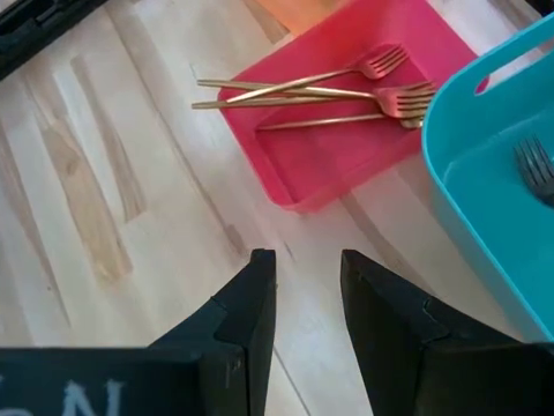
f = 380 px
> Compared with the left side of the image, does the right side show more or less of the teal bin at (516, 222)?
more
> If the camera swivels sideways, in which direction, right or left, does the teal bin at (516, 222) get centred before it is lost?
right
